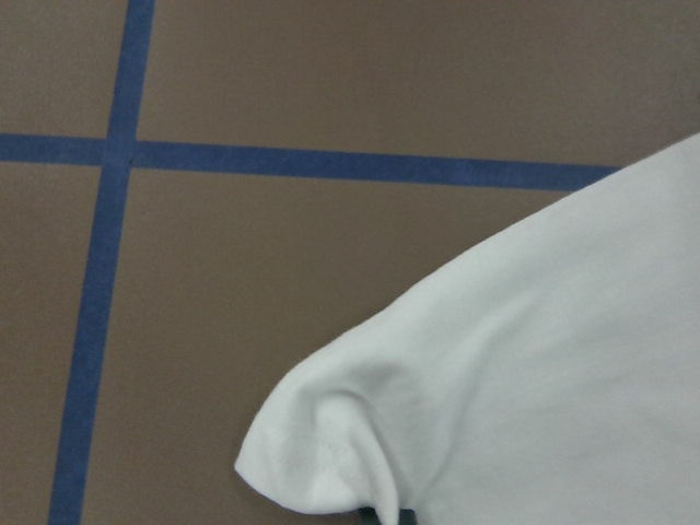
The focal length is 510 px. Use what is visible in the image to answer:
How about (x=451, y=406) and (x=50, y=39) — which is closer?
(x=451, y=406)

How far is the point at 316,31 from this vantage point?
18.6 cm

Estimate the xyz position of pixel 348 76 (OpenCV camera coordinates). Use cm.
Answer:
(-0.1, -6.8, 18.3)

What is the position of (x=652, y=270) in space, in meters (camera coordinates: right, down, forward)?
(0.097, 0.002, 0.163)

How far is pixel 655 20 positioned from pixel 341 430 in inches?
7.35

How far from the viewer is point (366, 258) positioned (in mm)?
171

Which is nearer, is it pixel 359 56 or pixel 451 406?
pixel 451 406

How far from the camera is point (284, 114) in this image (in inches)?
7.08

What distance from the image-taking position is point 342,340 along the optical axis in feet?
0.517

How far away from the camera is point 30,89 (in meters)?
0.180

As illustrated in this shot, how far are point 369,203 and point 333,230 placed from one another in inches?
0.61

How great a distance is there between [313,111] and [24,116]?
0.102 meters

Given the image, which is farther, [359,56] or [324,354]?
[359,56]

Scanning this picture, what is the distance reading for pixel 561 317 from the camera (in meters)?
0.161

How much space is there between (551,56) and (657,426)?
131 millimetres

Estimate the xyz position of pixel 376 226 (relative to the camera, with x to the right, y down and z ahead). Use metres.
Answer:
(0.009, -0.013, 0.173)

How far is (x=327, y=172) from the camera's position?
0.176m

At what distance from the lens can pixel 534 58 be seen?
185 mm

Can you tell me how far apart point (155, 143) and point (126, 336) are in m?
0.067

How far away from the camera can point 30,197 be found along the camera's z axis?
0.569ft

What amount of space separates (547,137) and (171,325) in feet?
0.474
